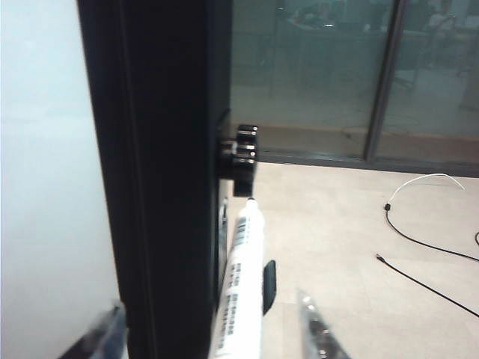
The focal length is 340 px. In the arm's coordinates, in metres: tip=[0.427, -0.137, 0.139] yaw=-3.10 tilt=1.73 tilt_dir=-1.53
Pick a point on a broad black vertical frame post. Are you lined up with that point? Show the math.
Broad black vertical frame post: pixel (158, 172)
Spot straight below the gripper: (211, 310)
Offset right in the image ≈ -0.015 m
Offset up in the image ≈ 0.007 m
Image right, in the arm's axes = (cos(yaw), sin(yaw)) = (cos(-3.10), sin(-3.10)) = (-0.999, -0.042)
Image up, in the arm's axes = (-sin(yaw), cos(yaw)) = (0.042, -0.999)
Move = offset right × image right + offset up × image up = -0.015 × (-0.999, -0.042) + 0.007 × (0.042, -0.999) = (0.015, -0.006) m
Target = tip + move = (0.427, -0.137) + (0.015, -0.006) = (0.442, -0.143) m
Length of the move = √(0.015² + (-0.006)²) = 0.016 m
Lined up (within 0.02 m)? 0.016 < 0.02, so yes
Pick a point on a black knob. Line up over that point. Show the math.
Black knob: pixel (239, 159)
Spot straight below the gripper: (211, 310)
Offset right in the image ≈ 0.006 m
Offset up in the image ≈ 0.014 m
Image right, in the arm's axes = (cos(yaw), sin(yaw)) = (cos(-3.10), sin(-3.10)) = (-0.999, -0.042)
Image up, in the arm's axes = (-sin(yaw), cos(yaw)) = (0.042, -0.999)
Move = offset right × image right + offset up × image up = 0.006 × (-0.999, -0.042) + 0.014 × (0.042, -0.999) = (-0.005, -0.014) m
Target = tip + move = (0.427, -0.137) + (-0.005, -0.014) = (0.422, -0.151) m
Length of the move = √((-0.005)² + (-0.014)²) = 0.015 m
Already lined up (within 0.02 m)? 0.015 < 0.02, so yes
